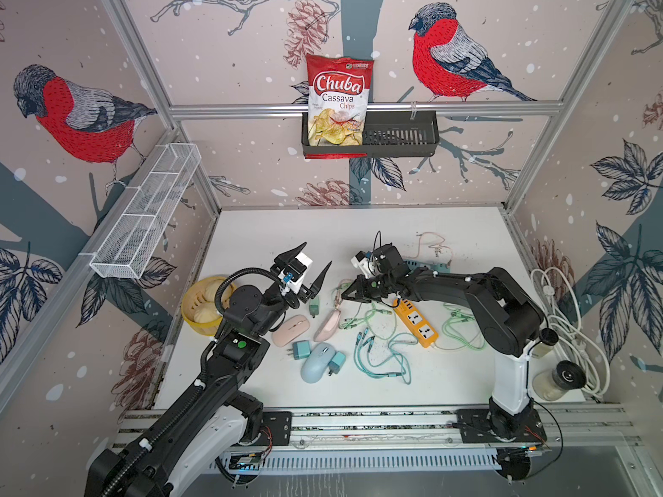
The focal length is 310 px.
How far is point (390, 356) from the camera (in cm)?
85.4
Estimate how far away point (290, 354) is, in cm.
86.1
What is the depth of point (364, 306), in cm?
96.0
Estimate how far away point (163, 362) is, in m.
0.902
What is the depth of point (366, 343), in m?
0.882
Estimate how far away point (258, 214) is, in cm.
122.7
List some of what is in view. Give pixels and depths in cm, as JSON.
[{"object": "teal charging cable", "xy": [395, 365], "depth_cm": 84.9}]
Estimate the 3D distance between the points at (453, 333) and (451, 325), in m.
0.024
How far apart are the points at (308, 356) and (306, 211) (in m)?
0.610
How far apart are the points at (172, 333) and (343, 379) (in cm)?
55.8
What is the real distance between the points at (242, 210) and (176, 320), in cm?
47.6
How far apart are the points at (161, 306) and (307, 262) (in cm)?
62.4
